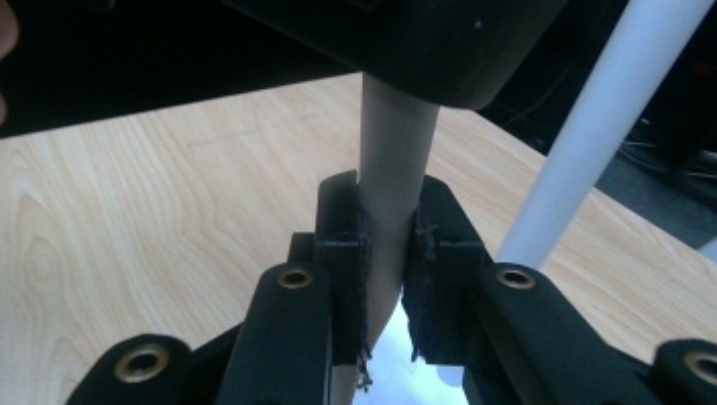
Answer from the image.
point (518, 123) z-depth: 1698 mm
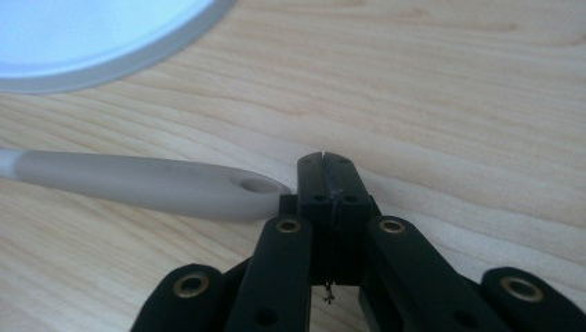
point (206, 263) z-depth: 113 mm
